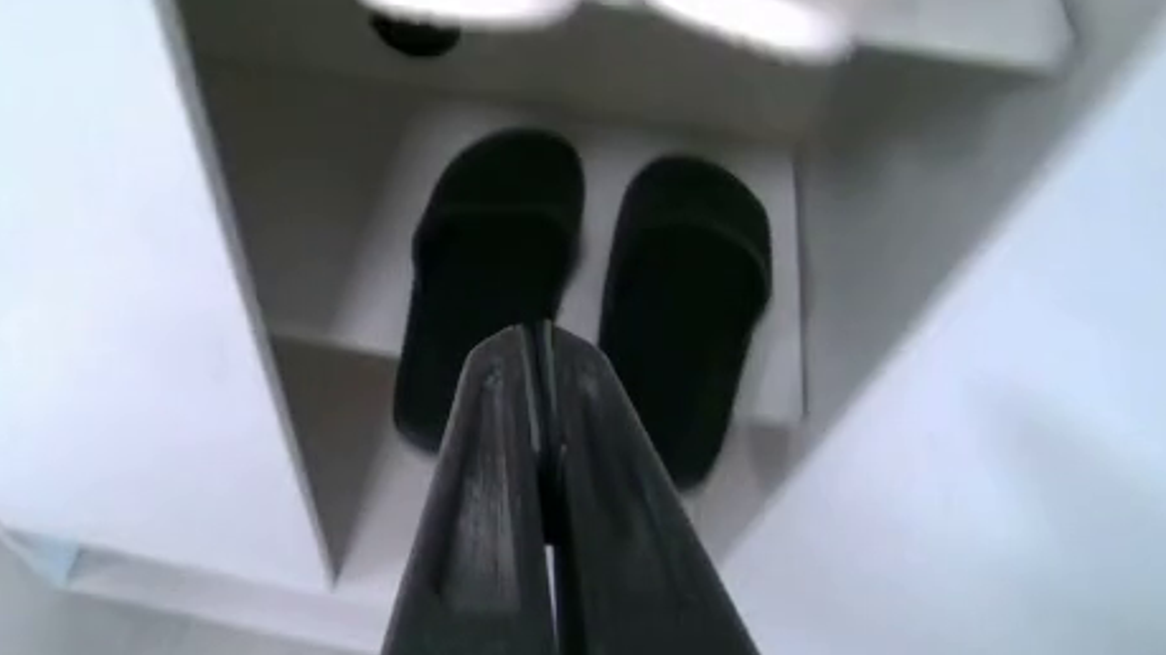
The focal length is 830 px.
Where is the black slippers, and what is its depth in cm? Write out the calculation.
Position in the image: (494, 247)
Endpoints: (412, 281), (559, 299)
Size in the image = sqrt((559 - 412)^2 + (299 - 281)^2) = 148 px
Actual size: about 8.2 cm
Depth = focal length * actual size / size in the image = 830 * 8.2 / 148 = 46.0 cm
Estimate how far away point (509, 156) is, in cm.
47.7
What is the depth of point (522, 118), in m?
0.536
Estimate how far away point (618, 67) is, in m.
0.510
